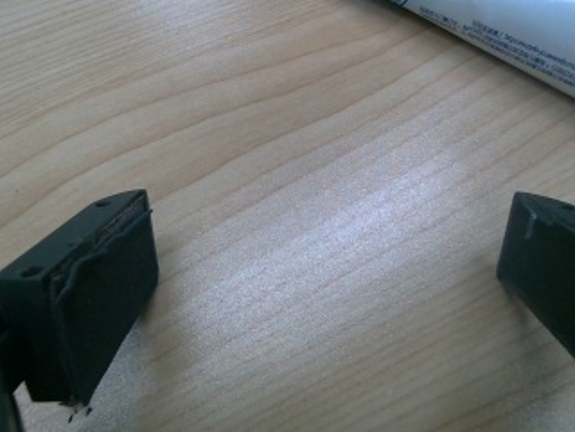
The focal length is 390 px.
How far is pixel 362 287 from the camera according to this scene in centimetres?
10.1

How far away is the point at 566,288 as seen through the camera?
0.069 metres

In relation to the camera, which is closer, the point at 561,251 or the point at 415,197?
the point at 561,251

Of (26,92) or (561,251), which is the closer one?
(561,251)

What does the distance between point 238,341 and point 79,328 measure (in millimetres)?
40

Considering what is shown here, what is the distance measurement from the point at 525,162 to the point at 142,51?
128 mm

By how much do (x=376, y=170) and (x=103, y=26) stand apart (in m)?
0.107

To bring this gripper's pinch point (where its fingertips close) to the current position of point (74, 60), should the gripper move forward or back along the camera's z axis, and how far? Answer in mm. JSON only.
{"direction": "forward", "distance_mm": 21}

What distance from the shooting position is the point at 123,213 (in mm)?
80

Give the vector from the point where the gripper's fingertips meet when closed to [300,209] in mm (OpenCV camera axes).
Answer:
(-11, -4, -2)

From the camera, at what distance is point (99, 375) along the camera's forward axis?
0.231ft

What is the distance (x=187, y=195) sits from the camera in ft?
0.367

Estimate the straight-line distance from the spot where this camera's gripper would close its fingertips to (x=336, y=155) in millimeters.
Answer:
21

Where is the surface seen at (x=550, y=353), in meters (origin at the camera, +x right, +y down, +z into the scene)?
(0.066, 0.034, 0.094)

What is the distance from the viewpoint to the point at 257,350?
3.76 inches

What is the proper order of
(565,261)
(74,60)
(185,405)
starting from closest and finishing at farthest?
1. (565,261)
2. (185,405)
3. (74,60)

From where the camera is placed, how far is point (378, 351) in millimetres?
95

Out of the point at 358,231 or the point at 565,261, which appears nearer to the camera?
the point at 565,261

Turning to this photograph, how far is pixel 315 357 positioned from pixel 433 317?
0.032 meters

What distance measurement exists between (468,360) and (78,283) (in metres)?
0.087

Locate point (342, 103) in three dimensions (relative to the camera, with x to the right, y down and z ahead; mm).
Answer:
(18, -36, 124)

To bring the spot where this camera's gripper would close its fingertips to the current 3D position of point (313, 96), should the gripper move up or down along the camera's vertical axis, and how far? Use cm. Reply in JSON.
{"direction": "up", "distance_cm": 4.0}

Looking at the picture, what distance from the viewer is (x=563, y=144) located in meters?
0.117

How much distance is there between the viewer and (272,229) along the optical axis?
10.7 cm

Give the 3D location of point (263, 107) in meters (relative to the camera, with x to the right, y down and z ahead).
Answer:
(-0.008, -0.034, 0.123)

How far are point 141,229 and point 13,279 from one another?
2.9 cm

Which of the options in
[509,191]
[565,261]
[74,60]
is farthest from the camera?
[74,60]
